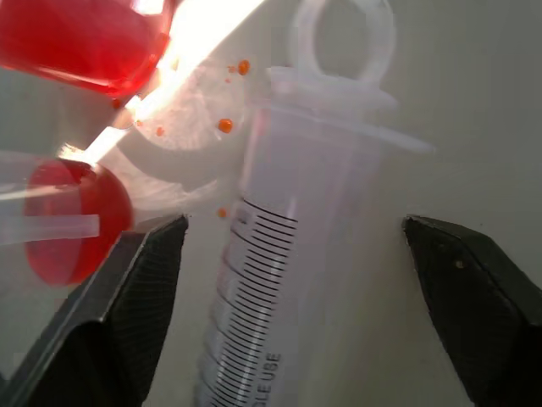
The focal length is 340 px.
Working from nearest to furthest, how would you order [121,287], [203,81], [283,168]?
[121,287] → [283,168] → [203,81]

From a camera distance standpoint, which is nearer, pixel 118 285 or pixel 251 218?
pixel 118 285

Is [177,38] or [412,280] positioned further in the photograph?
[177,38]

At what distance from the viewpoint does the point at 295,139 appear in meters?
0.085

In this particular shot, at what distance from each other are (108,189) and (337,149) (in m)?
0.124

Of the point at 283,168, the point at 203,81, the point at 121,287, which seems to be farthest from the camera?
the point at 203,81

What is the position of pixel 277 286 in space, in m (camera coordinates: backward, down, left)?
(-0.094, 0.023, -0.003)

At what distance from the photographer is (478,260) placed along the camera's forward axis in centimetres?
6.8

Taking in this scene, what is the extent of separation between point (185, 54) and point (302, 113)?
0.097 metres

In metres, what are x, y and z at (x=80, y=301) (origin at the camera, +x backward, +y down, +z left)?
(-0.059, 0.017, 0.033)

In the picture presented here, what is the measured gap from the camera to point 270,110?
0.279 ft

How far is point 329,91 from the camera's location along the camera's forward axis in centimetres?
8.9

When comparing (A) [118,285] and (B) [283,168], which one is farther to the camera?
(B) [283,168]

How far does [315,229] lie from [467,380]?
0.154ft

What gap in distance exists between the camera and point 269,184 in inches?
3.45

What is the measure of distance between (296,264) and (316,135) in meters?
0.035

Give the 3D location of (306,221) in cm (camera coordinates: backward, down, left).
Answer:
(-8.9, 0.5, -1.1)

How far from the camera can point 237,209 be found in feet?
0.305

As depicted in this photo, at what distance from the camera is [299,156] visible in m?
0.086

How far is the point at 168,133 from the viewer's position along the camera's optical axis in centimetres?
16.1

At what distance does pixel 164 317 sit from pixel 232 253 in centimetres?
2.5

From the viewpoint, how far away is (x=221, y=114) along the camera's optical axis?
0.469 ft

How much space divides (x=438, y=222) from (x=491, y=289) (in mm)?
27
